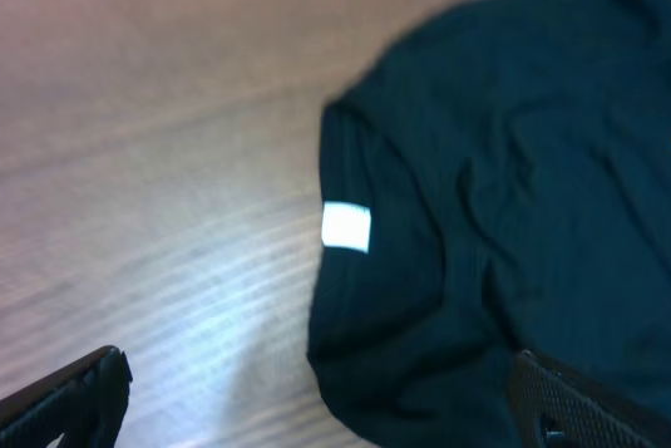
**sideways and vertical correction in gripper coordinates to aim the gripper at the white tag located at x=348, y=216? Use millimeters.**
20 mm right, 42 mm down

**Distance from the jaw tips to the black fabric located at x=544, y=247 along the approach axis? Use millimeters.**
around 179 mm

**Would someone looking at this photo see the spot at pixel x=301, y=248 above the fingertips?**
yes

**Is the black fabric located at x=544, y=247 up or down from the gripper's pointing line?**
down

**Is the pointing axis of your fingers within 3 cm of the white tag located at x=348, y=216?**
no

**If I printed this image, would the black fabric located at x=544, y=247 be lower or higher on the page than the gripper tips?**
higher

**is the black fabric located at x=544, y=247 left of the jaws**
no

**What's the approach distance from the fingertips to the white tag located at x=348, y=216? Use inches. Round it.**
around 7 in

